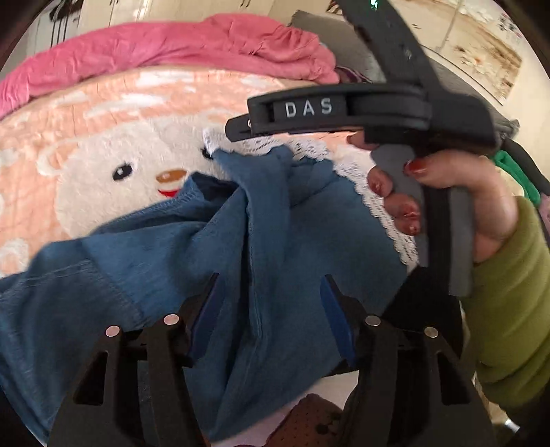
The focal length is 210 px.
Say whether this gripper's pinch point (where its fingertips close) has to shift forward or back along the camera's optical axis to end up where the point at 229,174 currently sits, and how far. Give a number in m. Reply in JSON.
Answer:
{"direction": "forward", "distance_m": 0.055}

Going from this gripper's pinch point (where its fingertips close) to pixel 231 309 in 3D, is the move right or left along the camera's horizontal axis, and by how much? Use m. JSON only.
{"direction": "left", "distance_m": 0.026}

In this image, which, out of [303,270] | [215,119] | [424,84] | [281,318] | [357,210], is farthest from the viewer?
[215,119]

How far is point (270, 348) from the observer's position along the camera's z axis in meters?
0.13

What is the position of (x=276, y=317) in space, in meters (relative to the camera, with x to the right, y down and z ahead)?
(0.003, 0.066, 0.142)

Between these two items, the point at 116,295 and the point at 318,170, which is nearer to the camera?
the point at 116,295

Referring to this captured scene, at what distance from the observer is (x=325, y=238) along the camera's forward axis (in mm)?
205

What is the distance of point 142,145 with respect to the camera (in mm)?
222

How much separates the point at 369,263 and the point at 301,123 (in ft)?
0.58

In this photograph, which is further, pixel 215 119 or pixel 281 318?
pixel 215 119

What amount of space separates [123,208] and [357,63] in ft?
5.56

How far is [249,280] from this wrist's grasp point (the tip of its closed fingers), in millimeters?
18

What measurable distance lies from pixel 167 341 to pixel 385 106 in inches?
4.66

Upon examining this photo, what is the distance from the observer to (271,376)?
11.5 centimetres

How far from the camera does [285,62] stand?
0.69m

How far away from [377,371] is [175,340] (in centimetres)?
7.1

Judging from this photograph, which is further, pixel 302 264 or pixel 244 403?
pixel 302 264

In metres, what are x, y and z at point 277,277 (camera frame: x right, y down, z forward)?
(0.004, 0.040, 0.162)

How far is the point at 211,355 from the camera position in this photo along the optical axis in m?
0.11

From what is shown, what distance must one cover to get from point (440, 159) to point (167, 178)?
23.2 centimetres

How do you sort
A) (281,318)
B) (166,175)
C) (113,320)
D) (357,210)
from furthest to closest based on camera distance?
(357,210)
(166,175)
(281,318)
(113,320)

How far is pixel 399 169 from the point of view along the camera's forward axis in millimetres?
102

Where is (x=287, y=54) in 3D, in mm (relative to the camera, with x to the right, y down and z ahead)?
(61, -708, 653)

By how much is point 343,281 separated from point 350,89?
0.16 m

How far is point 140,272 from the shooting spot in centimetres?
11.6

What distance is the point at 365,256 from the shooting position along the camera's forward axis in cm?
21.0

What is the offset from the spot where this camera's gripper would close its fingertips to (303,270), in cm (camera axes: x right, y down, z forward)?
(2.6, 0.2, 4.4)
